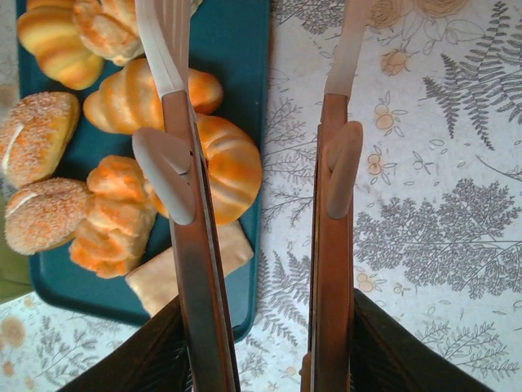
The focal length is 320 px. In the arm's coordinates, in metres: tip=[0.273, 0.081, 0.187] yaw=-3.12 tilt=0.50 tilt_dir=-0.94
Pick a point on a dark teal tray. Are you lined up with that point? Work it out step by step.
Dark teal tray: at (231, 28)
Going straight down, the gripper lands at: (268, 305)
Error right in the image ≈ -0.080 m
Error up in the image ≈ 0.165 m
Image right, in the arm's axes = (cos(yaw), sin(yaw)) = (cos(-3.12), sin(-3.12)) = (-1.000, -0.022)
Image up, in the arm's axes = (-sin(yaw), cos(yaw)) = (0.022, -1.000)
Move = error right * image right + error up * image up = -0.080 * (-1.000, -0.022) + 0.165 * (0.022, -1.000) = (0.084, -0.163) m
Target = tip + move = (0.273, 0.081) + (0.084, -0.163) = (0.357, -0.082) m
Length of the move = sqrt(0.084^2 + (-0.163)^2) = 0.183 m
Lined up (within 0.02 m)? 0.183 >= 0.02, so no
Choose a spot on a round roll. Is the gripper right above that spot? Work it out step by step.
Round roll: at (44, 212)
Going straight down, the gripper lands at: (268, 305)
Error right in the image ≈ -0.248 m
Error up in the image ≈ 0.010 m
Image right, in the arm's axes = (cos(yaw), sin(yaw)) = (cos(-3.12), sin(-3.12)) = (-1.000, -0.022)
Image up, in the arm's axes = (-sin(yaw), cos(yaw)) = (0.022, -1.000)
Move = error right * image right + error up * image up = -0.248 * (-1.000, -0.022) + 0.010 * (0.022, -1.000) = (0.248, -0.005) m
Target = tip + move = (0.273, 0.081) + (0.248, -0.005) = (0.521, 0.076) m
Length of the move = sqrt(0.248^2 + (-0.005)^2) = 0.248 m
Lined up (within 0.02 m)? 0.248 >= 0.02, so no
